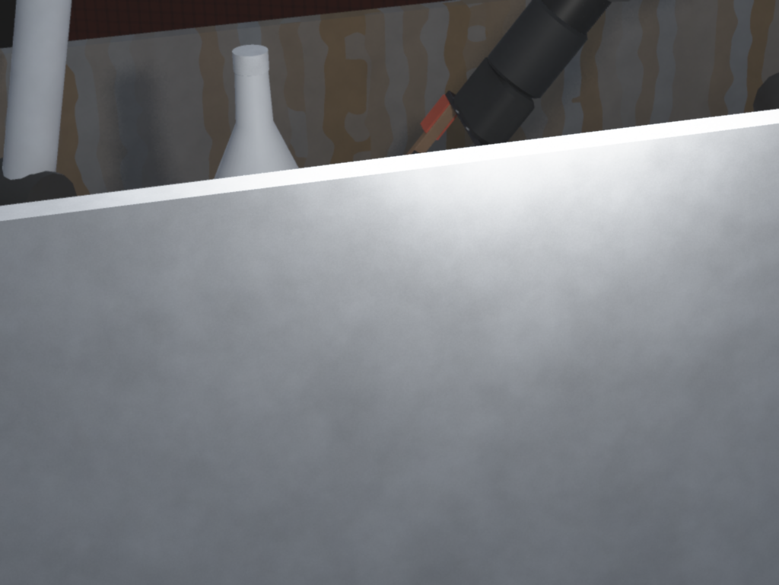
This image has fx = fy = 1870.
How far is the spot at pixel (77, 171) from where the picture was taken in meters? Just the number. Answer: 2.07
how far away is the spot at pixel (343, 484) from the spot at pixel (479, 87)
In meters, please. Just the number. Answer: 0.64
Distance from camera to the spot at pixel (479, 87) minus distance to the spot at pixel (343, 484): what is it in meters? Just the number. Answer: 0.56
What depth does the camera see the spot at pixel (542, 113) at in meters? Just the number. Answer: 2.19
